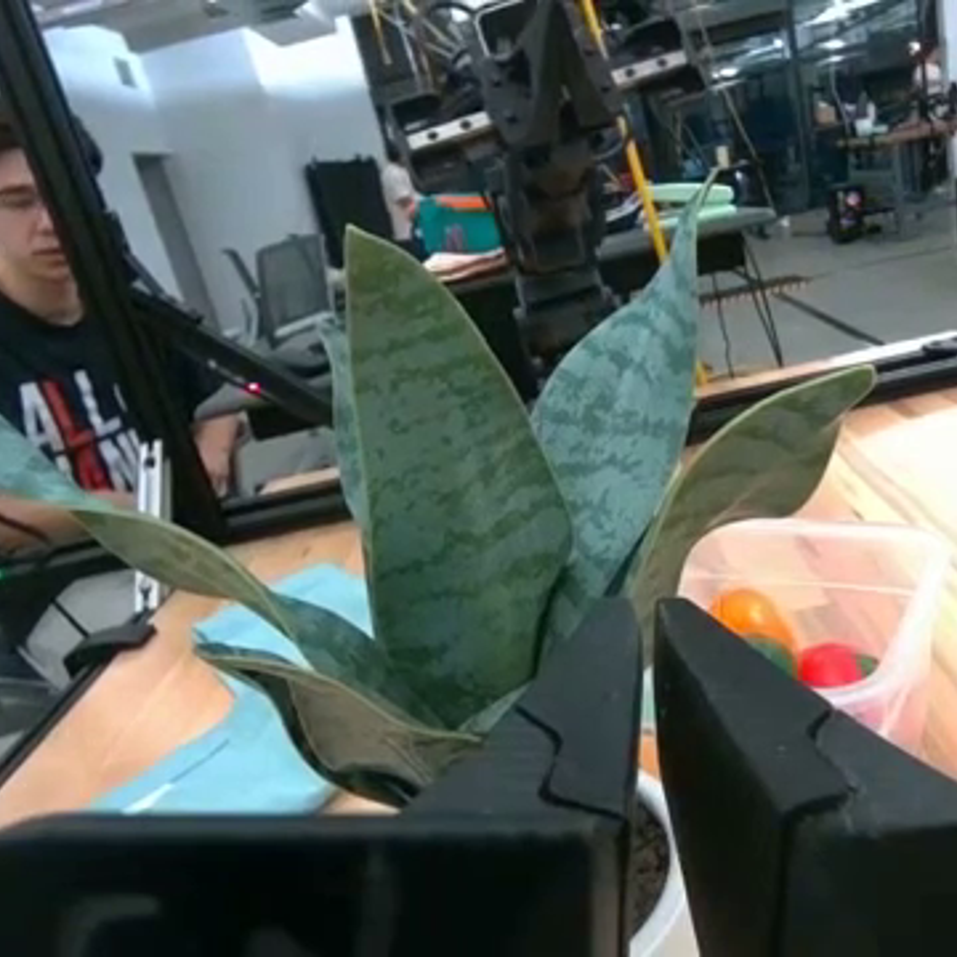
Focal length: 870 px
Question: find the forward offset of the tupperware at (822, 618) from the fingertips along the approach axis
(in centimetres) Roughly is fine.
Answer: About 24cm

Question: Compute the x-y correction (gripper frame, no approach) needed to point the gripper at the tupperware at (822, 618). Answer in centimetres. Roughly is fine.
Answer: Right by 10cm and down by 13cm

